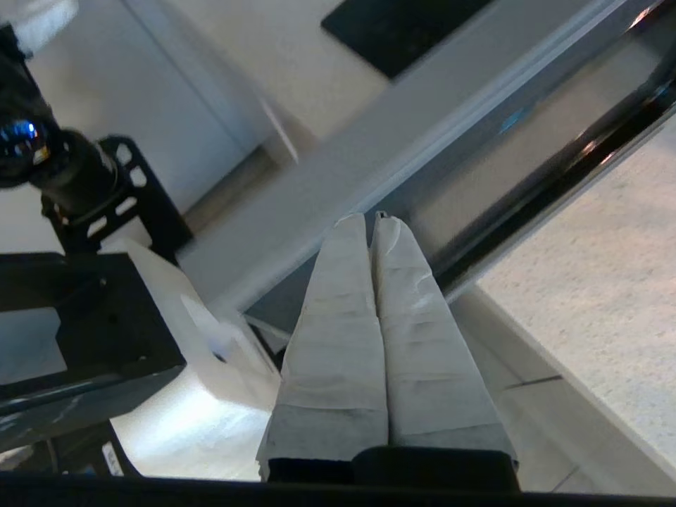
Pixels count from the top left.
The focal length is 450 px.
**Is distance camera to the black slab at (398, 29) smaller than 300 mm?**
no

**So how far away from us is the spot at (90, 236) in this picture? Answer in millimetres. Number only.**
592

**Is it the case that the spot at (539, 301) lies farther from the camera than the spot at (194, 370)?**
yes

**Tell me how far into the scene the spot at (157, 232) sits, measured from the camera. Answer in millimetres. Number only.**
585

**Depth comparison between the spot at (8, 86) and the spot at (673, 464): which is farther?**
spot at (8, 86)

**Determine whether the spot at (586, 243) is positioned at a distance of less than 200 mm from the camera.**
no

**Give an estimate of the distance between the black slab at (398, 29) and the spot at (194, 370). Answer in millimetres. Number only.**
415

